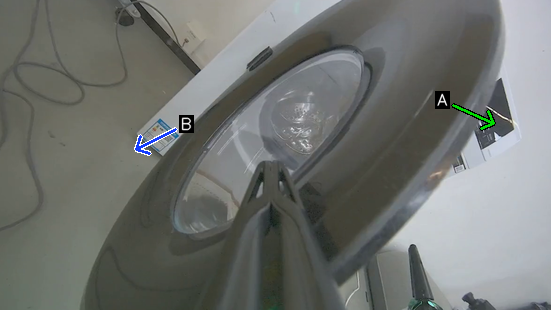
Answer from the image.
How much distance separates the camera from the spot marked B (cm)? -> 67.4 cm
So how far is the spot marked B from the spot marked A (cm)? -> 92.0 cm
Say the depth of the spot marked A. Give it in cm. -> 49.0 cm
